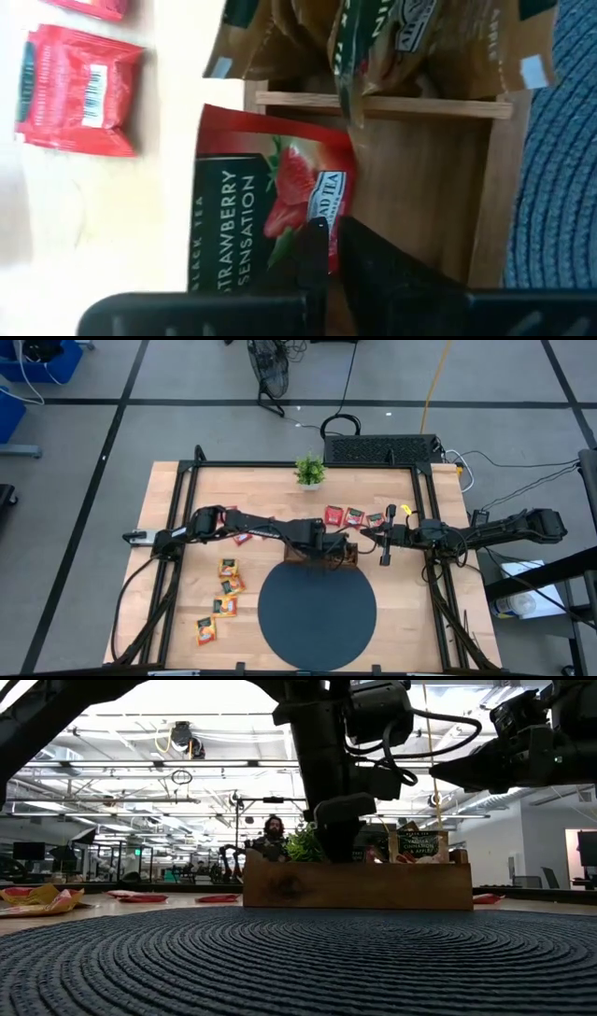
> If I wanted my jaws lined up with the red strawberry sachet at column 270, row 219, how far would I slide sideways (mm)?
19 mm to the left
